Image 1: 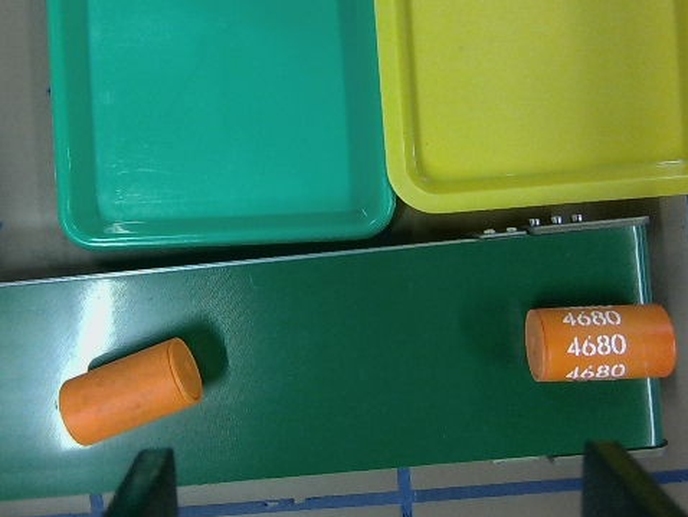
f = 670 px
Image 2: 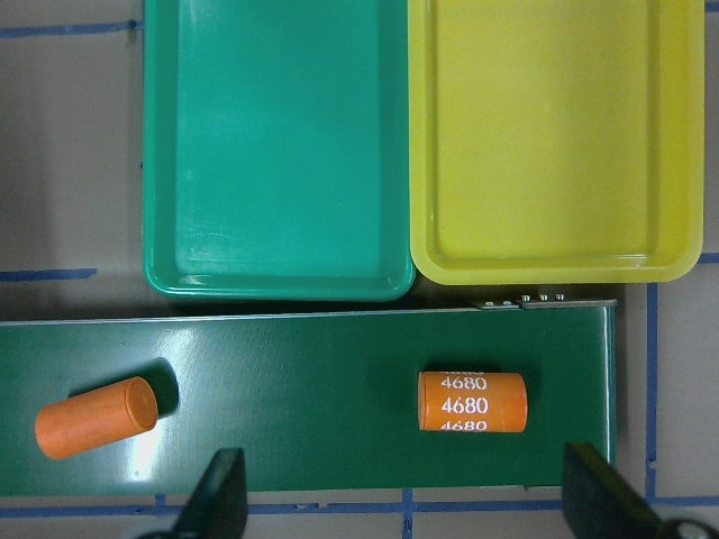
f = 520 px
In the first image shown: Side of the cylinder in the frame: right.
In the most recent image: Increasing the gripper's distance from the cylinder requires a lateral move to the right.
